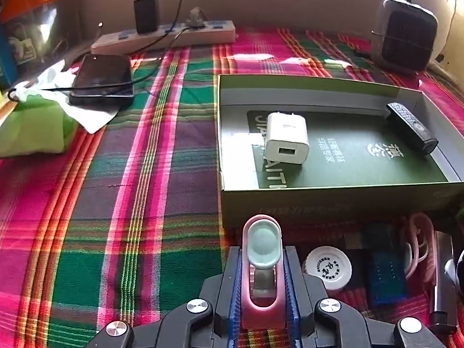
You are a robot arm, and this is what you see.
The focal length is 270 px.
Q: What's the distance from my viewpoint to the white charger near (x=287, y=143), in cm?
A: Roughly 19.4 cm.
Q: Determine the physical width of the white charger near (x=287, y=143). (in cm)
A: Around 3.2 cm across.
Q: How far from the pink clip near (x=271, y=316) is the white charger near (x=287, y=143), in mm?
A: The distance is about 131 mm.
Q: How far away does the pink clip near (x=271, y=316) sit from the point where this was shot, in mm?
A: The pink clip near (x=271, y=316) sits about 93 mm away.
